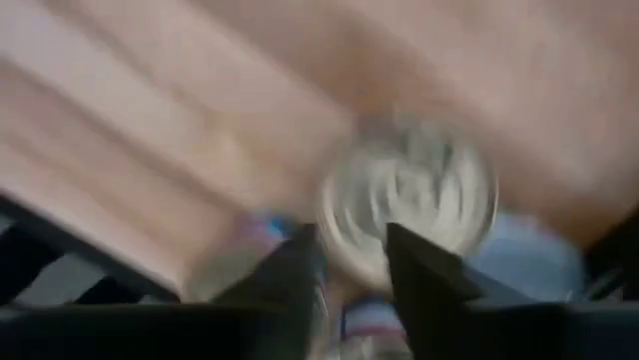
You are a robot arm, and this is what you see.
| measured depth of the spot at pixel 195,122 | 195 mm |
| depth at the spot at pixel 161,261 | 237 mm |
| distance between the spot at pixel 337,114 and the spot at pixel 161,261 | 169 mm |
